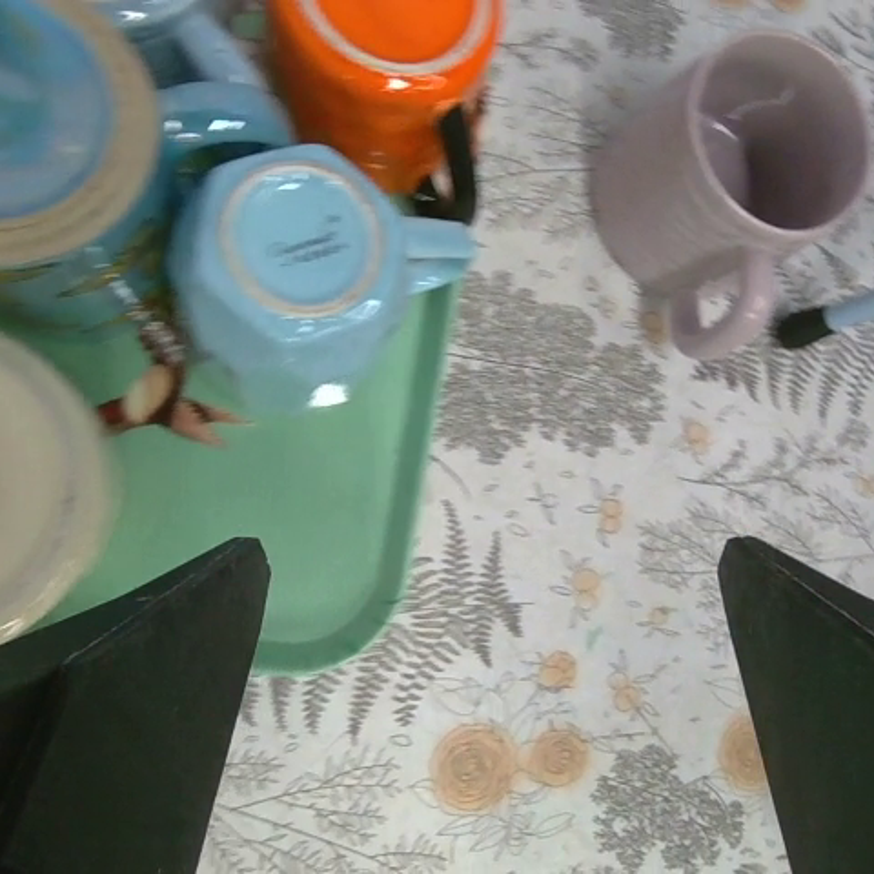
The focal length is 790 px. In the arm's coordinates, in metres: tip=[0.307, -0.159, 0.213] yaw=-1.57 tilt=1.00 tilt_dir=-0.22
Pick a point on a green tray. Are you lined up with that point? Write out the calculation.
Green tray: pixel (310, 481)
Where the gripper would land, going straight down: (356, 528)
Offset right in the picture ≈ -0.020 m
Offset up in the picture ≈ 0.019 m
Picture right, in the arm's axes = (cos(yaw), sin(yaw)) = (cos(-1.57), sin(-1.57)) = (0.001, -1.000)
Picture up, in the arm's axes = (-sin(yaw), cos(yaw)) = (1.000, 0.001)
Move = offset right · picture right + offset up · picture up = -0.020 · (0.001, -1.000) + 0.019 · (1.000, 0.001) = (0.019, 0.020) m
Goal = tip + move = (0.307, -0.159) + (0.019, 0.020) = (0.326, -0.139) m
Distance to move = √(0.019² + 0.020²) = 0.028 m
Lined up (within 0.02 m)? 0.028 ≥ 0.02, so no
